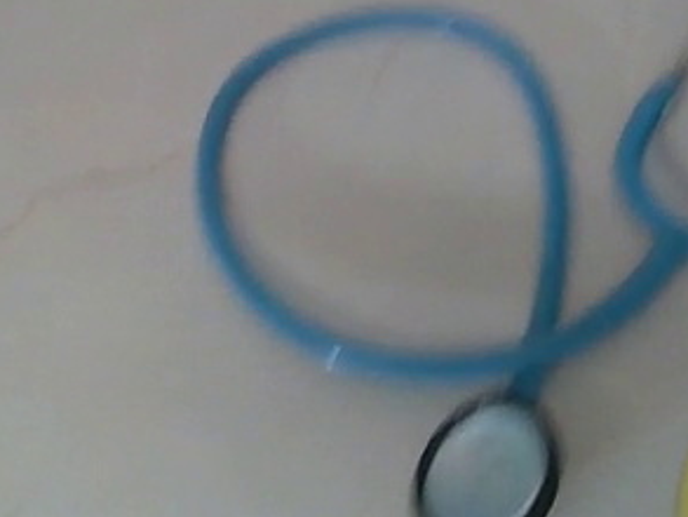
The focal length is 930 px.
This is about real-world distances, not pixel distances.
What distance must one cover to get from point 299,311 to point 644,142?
12.7 cm

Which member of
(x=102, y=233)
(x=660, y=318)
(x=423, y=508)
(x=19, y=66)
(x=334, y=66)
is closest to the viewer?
(x=423, y=508)

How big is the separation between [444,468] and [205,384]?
7.9 cm

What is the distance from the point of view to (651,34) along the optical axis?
0.346 metres

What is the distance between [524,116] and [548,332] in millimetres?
87

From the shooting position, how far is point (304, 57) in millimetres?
365

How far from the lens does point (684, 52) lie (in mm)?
339

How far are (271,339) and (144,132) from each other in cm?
10.8

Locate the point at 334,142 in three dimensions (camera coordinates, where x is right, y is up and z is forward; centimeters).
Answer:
(-0.4, 4.3, 34.1)

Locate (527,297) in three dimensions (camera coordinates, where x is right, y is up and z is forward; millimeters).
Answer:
(56, -11, 299)

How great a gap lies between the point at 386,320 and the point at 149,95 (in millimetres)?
142

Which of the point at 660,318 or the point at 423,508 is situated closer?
the point at 423,508

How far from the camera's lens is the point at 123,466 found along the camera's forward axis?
28.9cm

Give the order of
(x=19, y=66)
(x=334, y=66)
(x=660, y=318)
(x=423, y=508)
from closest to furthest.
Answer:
(x=423, y=508)
(x=660, y=318)
(x=334, y=66)
(x=19, y=66)

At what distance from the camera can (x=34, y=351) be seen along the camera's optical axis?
12.34 inches

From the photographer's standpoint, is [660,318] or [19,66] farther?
[19,66]

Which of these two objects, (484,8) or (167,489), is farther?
(484,8)

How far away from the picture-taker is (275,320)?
30.1 cm

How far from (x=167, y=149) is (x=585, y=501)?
189mm

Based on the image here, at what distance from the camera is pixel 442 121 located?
0.339 m

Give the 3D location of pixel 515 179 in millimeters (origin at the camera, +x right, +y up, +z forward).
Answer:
(58, 27, 322)

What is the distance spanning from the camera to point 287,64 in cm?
36.4

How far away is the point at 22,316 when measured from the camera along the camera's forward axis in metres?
0.322
